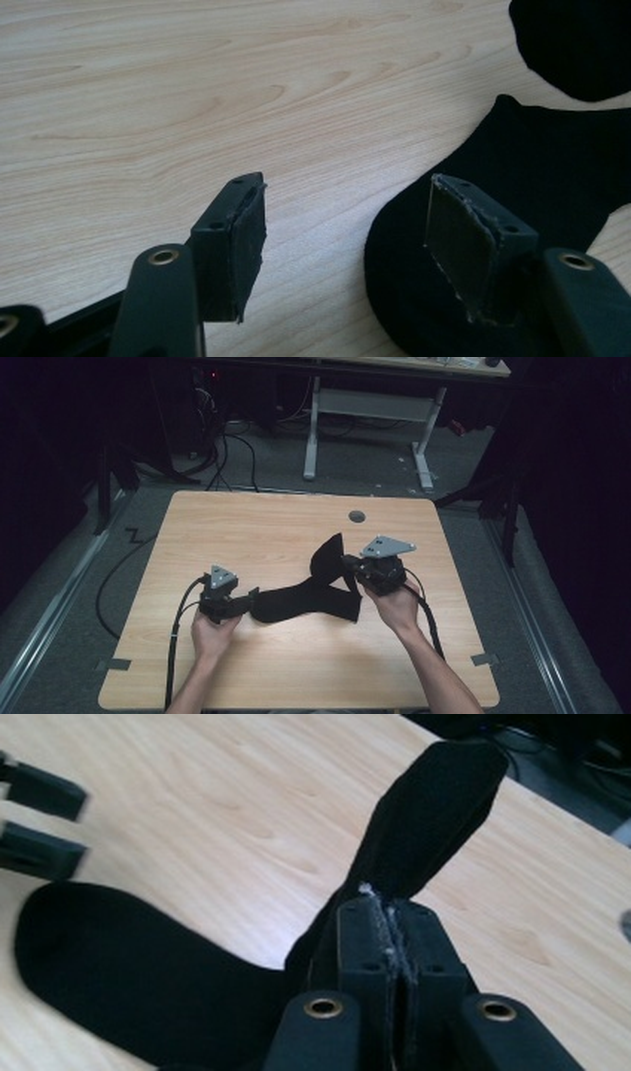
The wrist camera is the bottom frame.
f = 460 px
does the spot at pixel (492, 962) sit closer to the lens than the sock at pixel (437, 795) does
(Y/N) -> N
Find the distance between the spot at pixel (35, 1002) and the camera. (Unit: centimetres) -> Maybe 25.9 centimetres.
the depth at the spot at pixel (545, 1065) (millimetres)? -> The camera is 57 millimetres from the spot at pixel (545, 1065).
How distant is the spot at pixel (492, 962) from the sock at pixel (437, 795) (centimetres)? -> Roughly 20.3 centimetres in a straight line.
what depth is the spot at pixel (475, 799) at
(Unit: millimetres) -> About 129 millimetres from the camera.
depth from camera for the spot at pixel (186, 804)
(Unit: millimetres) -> 381 millimetres, roughly.
